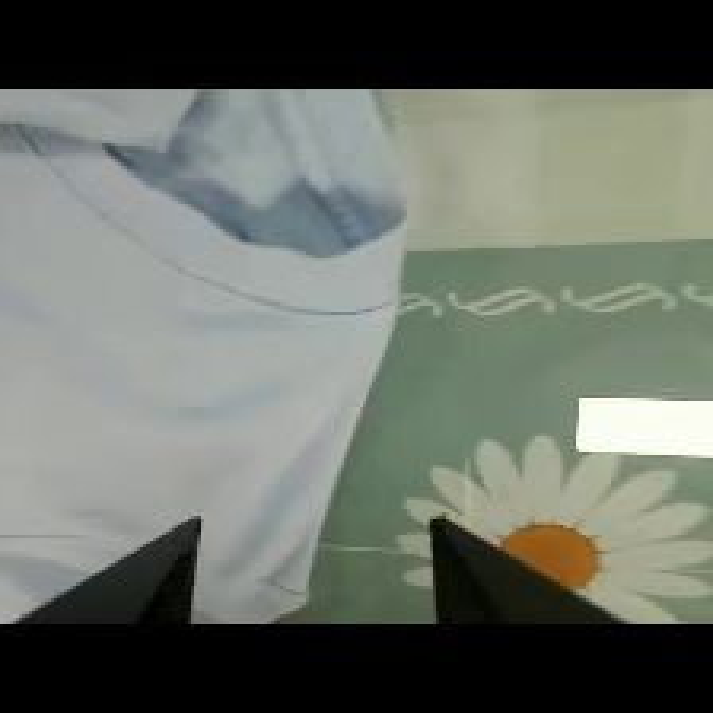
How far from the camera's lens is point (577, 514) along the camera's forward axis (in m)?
0.297

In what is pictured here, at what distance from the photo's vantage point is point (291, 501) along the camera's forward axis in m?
0.320

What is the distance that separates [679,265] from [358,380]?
0.383ft

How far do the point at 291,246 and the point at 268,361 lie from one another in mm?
50

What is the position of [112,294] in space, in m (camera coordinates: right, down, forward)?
(-0.077, -0.040, 0.285)

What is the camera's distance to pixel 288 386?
293 millimetres

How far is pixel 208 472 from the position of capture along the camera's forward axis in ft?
1.061

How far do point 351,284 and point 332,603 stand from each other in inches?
6.50

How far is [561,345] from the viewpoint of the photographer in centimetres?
26.0

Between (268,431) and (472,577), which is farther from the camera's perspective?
(268,431)

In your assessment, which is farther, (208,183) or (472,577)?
(208,183)

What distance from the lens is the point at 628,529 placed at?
0.295 metres

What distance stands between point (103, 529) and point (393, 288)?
0.639ft

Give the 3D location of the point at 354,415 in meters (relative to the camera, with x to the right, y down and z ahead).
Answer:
(0.018, 0.008, 0.292)

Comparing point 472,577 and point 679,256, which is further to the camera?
point 679,256

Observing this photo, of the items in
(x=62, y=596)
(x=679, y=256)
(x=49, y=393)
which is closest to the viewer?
(x=62, y=596)

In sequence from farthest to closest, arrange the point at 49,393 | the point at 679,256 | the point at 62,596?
1. the point at 49,393
2. the point at 679,256
3. the point at 62,596

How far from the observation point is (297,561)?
0.338m

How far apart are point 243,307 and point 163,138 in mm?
66

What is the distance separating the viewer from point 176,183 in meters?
0.252

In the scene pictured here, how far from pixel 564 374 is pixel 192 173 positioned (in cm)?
15.0

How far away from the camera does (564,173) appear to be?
0.227 metres

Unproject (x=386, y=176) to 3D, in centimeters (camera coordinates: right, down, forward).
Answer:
(2.5, -7.2, 23.7)
